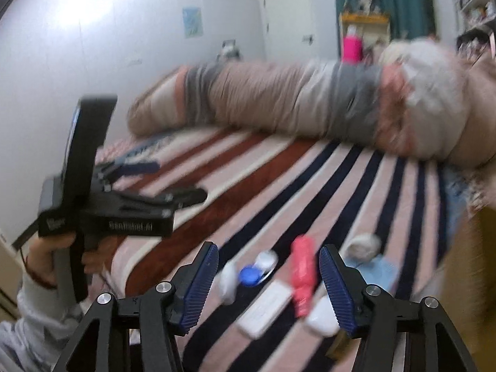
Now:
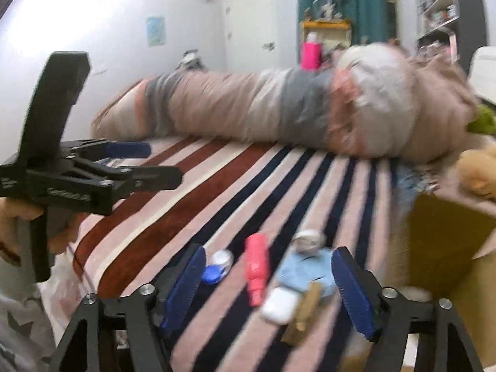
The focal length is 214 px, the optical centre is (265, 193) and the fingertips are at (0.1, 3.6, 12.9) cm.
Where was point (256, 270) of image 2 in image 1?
[303, 277]
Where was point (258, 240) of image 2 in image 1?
[305, 243]
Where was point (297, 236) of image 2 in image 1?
[350, 241]
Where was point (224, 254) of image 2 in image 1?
[269, 255]
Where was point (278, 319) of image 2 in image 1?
[322, 330]
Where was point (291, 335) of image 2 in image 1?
[336, 349]
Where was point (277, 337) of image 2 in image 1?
[320, 350]
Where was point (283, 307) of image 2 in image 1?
[329, 318]
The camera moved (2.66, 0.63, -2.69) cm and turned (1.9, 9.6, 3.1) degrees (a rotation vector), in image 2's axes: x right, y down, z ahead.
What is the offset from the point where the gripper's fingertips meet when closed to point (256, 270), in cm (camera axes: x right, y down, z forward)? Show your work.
In image 1: (303, 277)
Lens distortion: too large to triangulate
Depth ≈ 29.0 cm
Right of the camera ≈ -1.3 cm
Down from the camera ≈ 11.0 cm
Offset = (right, down, depth) - fingertips = (-1.3, 11.0, 29.0) - (0.1, 3.6, 12.9) = (-1.4, 7.4, 16.1) cm
If I closed now, would that point be between the fingertips? no
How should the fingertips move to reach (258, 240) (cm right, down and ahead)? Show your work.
In image 1: (305, 243)
Lens distortion: too large to triangulate
Depth ≈ 33.2 cm
Right of the camera ≈ -1.2 cm
Down from the camera ≈ 7.5 cm
Offset = (right, down, depth) - fingertips = (-1.2, 7.5, 33.2) - (0.1, 3.6, 12.9) = (-1.3, 3.9, 20.3) cm
If I closed now, would that point be between the fingertips? no
